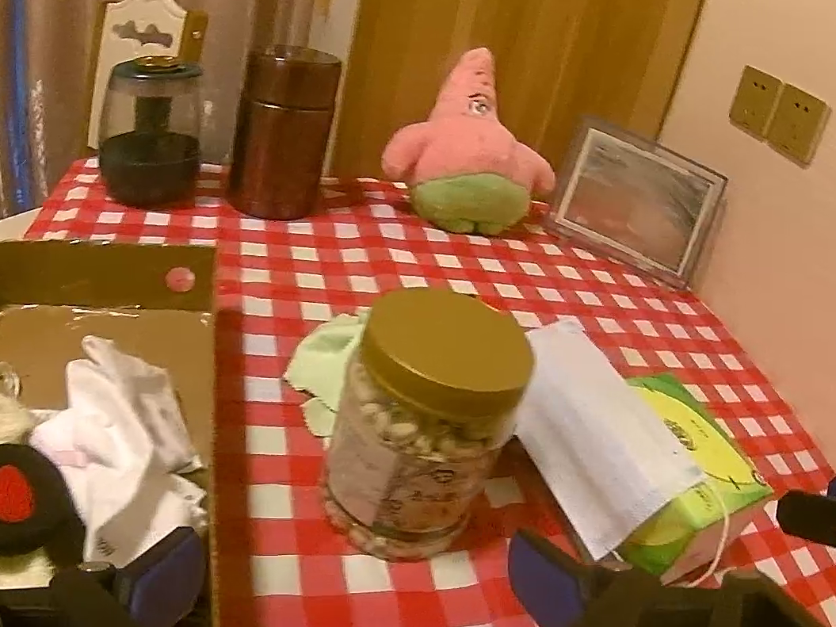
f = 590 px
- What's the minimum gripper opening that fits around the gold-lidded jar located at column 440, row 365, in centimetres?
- 9.1 centimetres
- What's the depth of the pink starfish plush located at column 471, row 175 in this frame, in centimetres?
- 66.6 centimetres
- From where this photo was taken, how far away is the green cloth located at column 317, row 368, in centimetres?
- 47.7 centimetres
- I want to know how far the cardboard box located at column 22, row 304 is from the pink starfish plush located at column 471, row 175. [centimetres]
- 51.3 centimetres
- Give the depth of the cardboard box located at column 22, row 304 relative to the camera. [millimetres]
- 464 millimetres
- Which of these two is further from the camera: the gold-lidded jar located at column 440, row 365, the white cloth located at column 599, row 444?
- the white cloth
